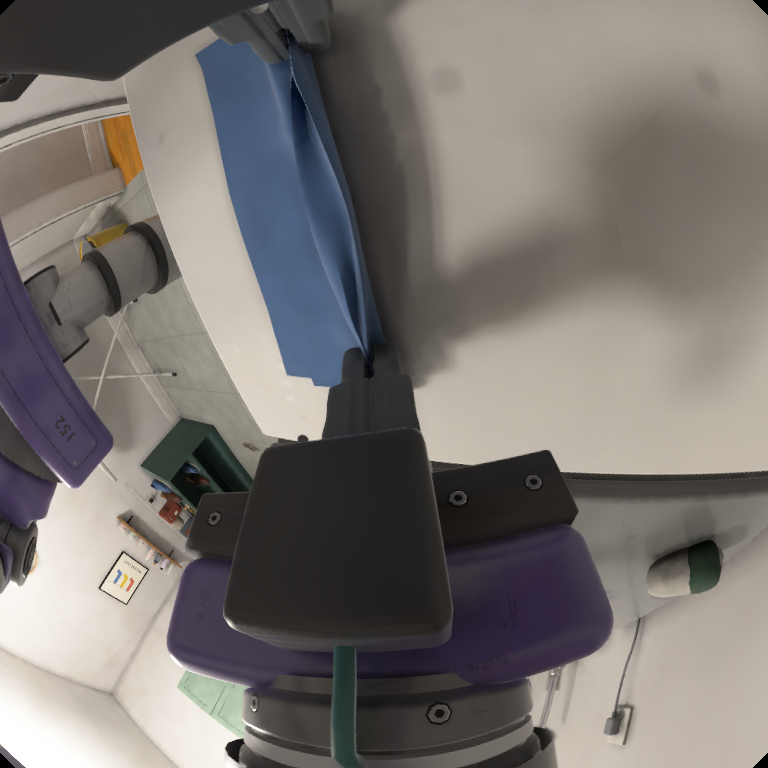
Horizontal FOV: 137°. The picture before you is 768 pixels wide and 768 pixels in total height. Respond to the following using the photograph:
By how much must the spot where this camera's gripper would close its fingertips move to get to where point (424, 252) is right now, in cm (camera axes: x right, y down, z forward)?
(2.3, -5.1, -2.4)

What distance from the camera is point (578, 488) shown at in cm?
20.7

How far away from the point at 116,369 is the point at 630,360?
278.4 cm

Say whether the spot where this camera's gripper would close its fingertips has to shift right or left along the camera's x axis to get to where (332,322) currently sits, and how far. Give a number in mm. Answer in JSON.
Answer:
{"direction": "left", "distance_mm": 24}

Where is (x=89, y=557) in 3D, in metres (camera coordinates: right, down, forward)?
(-2.287, 1.347, 1.470)

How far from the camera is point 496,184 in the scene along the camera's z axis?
0.104 m

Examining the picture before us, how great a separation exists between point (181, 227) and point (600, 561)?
473 mm

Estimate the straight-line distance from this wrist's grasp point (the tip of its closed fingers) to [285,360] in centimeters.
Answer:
7.8

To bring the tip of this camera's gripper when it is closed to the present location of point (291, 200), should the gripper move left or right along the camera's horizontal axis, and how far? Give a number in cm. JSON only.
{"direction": "left", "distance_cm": 4.0}

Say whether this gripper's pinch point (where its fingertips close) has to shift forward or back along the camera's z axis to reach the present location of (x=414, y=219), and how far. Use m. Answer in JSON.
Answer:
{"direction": "back", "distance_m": 0.032}

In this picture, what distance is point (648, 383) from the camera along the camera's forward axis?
0.422ft

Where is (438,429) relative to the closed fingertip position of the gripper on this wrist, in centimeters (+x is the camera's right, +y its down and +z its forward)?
(3.9, 3.7, 4.4)

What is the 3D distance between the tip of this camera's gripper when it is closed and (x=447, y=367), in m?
0.040

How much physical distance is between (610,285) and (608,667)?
894 mm

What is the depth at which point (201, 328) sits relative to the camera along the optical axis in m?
1.588

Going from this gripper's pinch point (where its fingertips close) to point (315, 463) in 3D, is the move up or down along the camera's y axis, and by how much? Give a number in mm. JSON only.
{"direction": "down", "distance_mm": 21}

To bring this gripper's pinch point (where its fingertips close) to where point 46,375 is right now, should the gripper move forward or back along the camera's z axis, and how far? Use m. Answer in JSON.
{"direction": "forward", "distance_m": 0.059}

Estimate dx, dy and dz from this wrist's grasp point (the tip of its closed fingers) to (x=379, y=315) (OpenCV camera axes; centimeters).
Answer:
(0.2, -2.8, 0.5)

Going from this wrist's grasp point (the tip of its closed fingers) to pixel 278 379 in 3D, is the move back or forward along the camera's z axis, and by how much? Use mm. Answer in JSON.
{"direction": "forward", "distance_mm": 68}

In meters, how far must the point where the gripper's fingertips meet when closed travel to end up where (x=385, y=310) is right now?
0.030
